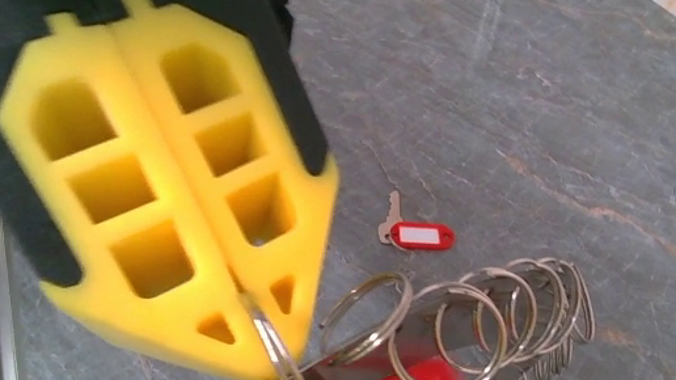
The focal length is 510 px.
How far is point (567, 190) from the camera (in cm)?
42.0
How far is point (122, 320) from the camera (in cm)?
7.8
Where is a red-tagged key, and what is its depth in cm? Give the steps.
Position in the image: (408, 235)
Edges: (389, 235), (453, 235)
Apparent size = 453 - 389 = 64 px
Real size: about 4.9 cm
Depth = focal length * real size / apparent size = 510 * 4.9 / 64 = 39.0 cm
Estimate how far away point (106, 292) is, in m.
0.076
